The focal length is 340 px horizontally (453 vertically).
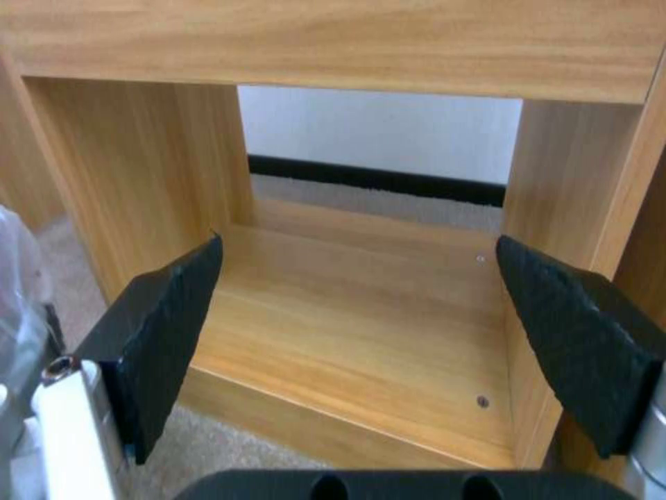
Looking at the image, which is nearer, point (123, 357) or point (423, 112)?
point (123, 357)

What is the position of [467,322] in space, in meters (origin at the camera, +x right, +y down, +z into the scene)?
(0.207, 0.083, 0.520)

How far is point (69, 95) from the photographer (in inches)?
16.58

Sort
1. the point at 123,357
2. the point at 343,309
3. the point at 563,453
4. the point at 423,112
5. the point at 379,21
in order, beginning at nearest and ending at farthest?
the point at 123,357 → the point at 379,21 → the point at 563,453 → the point at 343,309 → the point at 423,112

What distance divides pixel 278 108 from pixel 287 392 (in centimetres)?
77.4

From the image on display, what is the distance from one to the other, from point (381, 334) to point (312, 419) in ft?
0.467

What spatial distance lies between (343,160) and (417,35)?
82.5cm

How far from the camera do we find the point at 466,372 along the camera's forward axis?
459 millimetres

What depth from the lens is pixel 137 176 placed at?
52.8 cm

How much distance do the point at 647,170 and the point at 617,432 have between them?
0.624 ft

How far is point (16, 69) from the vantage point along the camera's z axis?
0.371m

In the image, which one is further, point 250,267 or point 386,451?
point 250,267

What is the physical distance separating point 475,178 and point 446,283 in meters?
0.424

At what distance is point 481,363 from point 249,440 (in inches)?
14.33

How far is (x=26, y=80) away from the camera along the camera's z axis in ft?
1.243

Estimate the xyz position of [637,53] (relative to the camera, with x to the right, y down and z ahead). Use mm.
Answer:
(172, -83, 187)

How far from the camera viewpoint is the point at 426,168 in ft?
3.117

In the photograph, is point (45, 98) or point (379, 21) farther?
point (45, 98)

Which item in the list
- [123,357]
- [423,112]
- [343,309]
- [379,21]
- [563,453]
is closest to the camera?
[123,357]

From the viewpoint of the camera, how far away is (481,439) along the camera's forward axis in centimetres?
39.7

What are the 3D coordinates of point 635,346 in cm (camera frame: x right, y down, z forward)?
(6.7, 1.6, 7.4)

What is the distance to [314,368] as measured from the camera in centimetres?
48.3

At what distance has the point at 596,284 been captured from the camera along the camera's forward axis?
9.0 centimetres
